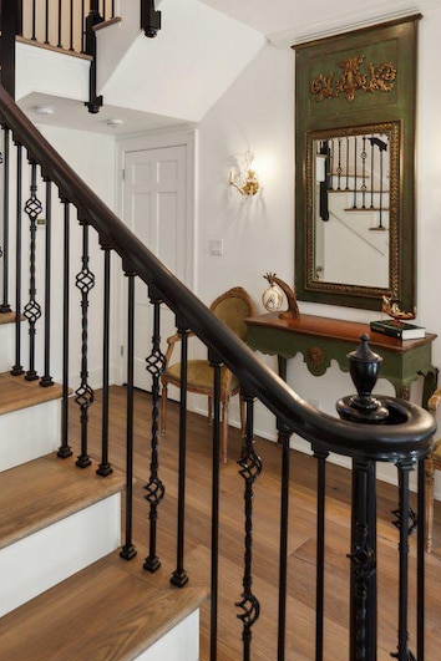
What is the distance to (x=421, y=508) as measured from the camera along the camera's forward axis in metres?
1.24

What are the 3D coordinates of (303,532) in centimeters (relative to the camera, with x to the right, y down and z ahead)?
(39, 95, 291)

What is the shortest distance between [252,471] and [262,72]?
318 cm

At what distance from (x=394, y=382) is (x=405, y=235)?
0.88 metres

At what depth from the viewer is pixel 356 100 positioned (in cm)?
329

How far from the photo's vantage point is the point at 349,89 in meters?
3.29

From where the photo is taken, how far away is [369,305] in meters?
3.49

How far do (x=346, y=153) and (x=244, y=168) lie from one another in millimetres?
817

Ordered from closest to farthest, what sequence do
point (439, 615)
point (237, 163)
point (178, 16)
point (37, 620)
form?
point (37, 620)
point (439, 615)
point (178, 16)
point (237, 163)

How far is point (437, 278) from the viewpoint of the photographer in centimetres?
322

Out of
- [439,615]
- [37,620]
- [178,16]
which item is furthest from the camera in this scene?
[178,16]

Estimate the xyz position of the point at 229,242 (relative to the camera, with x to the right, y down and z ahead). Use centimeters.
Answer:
(7, -70, 414)

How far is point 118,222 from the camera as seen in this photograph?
4.90 feet

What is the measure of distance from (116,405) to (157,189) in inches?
73.8

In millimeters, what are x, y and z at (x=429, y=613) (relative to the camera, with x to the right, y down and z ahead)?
(812, 1082, 2443)

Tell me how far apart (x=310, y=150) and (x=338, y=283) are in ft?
2.98

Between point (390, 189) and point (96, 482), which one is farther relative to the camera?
point (390, 189)

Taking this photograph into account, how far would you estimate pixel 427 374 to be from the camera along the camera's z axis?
3.27 meters

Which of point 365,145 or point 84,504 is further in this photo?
point 365,145

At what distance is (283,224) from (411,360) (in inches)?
51.0

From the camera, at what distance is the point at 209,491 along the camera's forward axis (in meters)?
3.27

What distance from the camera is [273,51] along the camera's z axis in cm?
361

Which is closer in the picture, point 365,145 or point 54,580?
point 54,580
